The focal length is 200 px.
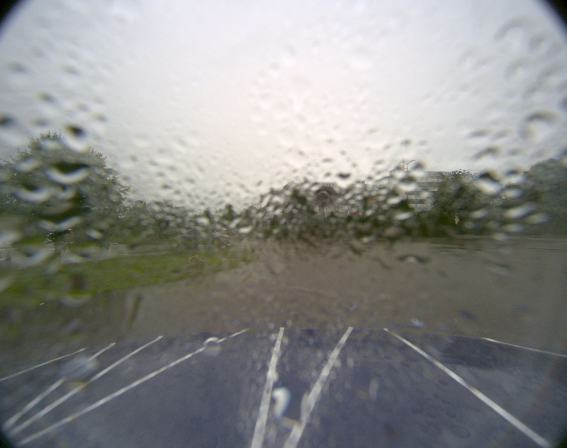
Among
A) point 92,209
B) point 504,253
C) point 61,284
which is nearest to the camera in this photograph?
point 61,284

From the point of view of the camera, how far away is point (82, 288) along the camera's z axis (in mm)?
5544

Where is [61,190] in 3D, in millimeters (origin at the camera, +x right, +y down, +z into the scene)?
(-8306, -1260, 7569)

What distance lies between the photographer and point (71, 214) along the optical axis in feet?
26.6

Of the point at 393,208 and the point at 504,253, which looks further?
the point at 393,208

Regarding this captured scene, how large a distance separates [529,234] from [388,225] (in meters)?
15.7

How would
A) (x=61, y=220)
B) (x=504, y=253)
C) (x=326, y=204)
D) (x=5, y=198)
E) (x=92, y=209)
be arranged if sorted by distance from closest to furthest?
(x=5, y=198), (x=61, y=220), (x=92, y=209), (x=504, y=253), (x=326, y=204)

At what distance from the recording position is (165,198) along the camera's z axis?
33.4 m

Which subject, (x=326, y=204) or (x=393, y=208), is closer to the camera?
(x=393, y=208)

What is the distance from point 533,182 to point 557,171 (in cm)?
244

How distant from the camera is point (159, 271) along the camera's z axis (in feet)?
24.1

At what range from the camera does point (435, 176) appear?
69830 mm

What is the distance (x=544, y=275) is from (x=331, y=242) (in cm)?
1923

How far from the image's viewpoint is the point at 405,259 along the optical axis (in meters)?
9.57

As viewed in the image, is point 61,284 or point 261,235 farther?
point 261,235

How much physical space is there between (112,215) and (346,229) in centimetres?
2228

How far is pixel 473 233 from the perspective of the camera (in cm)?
2612

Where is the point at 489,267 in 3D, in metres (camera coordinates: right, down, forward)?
(7.64, 1.62, 7.50)

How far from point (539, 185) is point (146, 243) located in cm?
5765

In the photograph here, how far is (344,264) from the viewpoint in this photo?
8590mm

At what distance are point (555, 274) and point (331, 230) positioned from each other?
19.2m

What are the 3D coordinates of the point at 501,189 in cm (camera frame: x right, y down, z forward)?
(7042, -1103, 6568)

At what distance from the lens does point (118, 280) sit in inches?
244
